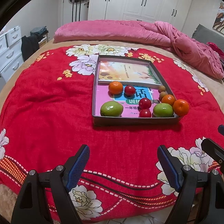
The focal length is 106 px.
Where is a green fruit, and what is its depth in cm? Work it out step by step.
Pixel: (111, 108)
Endpoints: (100, 109), (123, 109)
Apparent size = 123 - 100 = 23 px
Real size ~ 4.8 cm
Distance from the camera = focal length * real size / apparent size = 106 * 4.8 / 23 = 22.1 cm
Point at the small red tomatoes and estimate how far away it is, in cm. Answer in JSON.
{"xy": [144, 103], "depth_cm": 25.3}
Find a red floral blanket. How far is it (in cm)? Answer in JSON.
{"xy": [45, 110], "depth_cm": 21.3}
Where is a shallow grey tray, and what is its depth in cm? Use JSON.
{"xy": [135, 120], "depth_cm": 22.0}
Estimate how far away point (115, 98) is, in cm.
27.6
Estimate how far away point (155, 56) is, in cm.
48.0
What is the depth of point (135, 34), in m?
0.59
